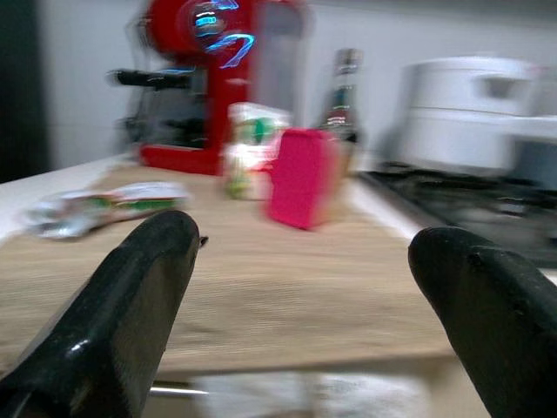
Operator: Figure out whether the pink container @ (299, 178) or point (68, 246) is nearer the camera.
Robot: point (68, 246)
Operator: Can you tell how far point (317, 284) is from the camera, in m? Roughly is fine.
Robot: approximately 0.22 m
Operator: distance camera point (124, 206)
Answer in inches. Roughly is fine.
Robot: approximately 12 in
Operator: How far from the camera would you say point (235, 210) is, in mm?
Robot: approximately 368 mm
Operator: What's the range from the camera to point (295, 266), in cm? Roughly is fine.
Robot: approximately 25 cm
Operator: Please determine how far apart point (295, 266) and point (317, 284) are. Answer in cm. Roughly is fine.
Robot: approximately 3 cm
